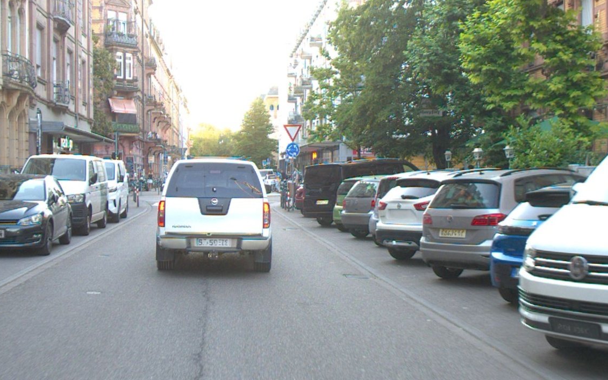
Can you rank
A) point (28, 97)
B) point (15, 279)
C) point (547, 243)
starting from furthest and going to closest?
point (28, 97) > point (15, 279) > point (547, 243)

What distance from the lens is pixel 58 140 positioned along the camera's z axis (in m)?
35.5

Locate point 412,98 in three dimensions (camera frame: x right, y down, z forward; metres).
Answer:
(4.35, -3.52, 35.20)

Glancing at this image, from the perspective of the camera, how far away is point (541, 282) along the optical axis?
7.34 metres

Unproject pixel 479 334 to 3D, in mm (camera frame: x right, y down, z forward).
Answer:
(1784, 1401, 8911)

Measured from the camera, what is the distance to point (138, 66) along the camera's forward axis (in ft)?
254

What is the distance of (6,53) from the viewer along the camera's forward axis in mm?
29055

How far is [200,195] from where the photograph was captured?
1295 centimetres

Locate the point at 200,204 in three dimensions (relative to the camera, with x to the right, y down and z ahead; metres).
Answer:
(-1.54, 0.21, 12.89)

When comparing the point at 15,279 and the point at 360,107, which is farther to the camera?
the point at 360,107

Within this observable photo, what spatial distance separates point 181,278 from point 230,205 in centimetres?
128

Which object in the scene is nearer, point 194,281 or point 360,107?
point 194,281

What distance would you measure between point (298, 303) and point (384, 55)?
26.4m

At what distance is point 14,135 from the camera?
30.5m

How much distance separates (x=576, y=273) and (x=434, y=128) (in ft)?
98.0

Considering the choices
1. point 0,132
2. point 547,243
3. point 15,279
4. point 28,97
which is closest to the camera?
point 547,243

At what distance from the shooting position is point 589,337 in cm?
684

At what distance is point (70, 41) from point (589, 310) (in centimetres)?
3766

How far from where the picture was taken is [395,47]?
125ft

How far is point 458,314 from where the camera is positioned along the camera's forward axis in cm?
1006

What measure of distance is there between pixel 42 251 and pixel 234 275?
433cm

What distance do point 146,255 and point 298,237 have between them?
6517 mm

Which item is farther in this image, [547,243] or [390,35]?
[390,35]
